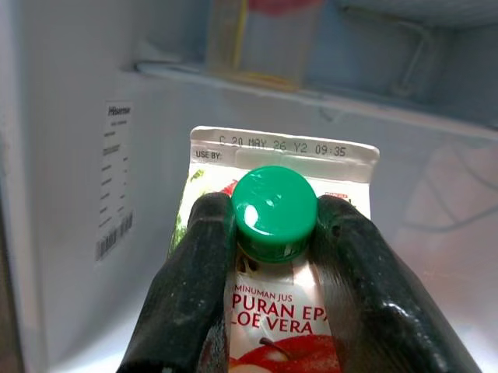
The green cap has a width of 24 millimetres.
From the camera's viewpoint, the farther of the Peel Fresh apple-aloe juice carton and the fridge is the fridge.
The green cap has a depth from the camera of 94 millimetres.
